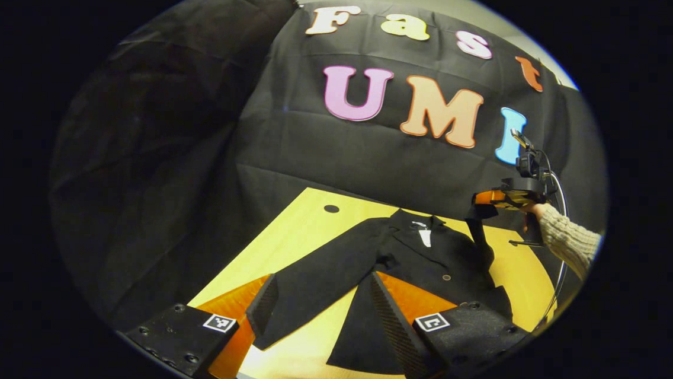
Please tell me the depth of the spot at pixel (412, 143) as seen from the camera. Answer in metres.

0.691 metres.

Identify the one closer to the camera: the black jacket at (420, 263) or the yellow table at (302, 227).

The black jacket.

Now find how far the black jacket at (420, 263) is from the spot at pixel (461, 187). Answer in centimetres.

49.3 centimetres.

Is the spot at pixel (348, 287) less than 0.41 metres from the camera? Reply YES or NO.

YES.

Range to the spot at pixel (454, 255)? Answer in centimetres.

41.6 centimetres.

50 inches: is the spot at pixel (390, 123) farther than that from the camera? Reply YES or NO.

NO.

